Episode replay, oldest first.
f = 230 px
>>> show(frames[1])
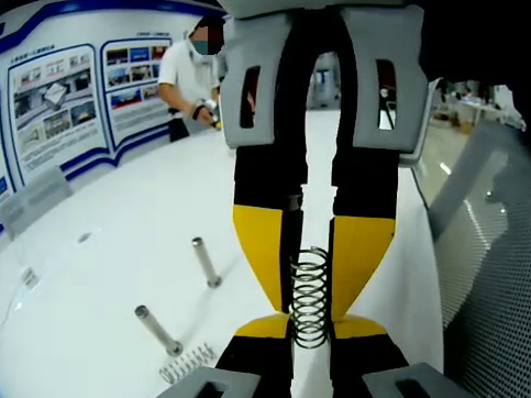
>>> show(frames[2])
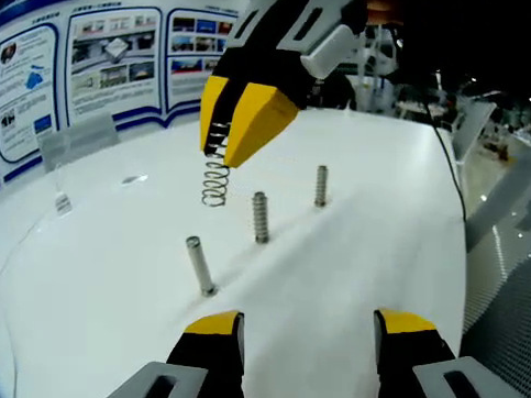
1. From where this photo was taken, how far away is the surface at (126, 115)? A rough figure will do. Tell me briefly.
Roughly 1.80 m from the viewpoint.
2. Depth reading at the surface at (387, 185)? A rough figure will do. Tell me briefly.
It's about 0.39 m away.
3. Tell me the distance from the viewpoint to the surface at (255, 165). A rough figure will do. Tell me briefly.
0.49 m or so.
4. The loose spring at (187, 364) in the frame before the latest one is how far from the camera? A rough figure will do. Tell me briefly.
Around 0.15 m.
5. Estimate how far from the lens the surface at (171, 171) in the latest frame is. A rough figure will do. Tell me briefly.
Around 0.49 m.
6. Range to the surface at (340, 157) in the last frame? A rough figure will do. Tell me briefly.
It's roughly 0.53 m from the lens.
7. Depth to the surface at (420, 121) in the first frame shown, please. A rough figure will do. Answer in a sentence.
The camera is 0.06 m from the surface at (420, 121) in the first frame shown.
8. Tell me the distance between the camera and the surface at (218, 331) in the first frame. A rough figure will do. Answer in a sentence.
The camera is 0.18 m from the surface at (218, 331) in the first frame.
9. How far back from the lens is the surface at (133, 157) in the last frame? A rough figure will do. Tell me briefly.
Close to 0.63 m.
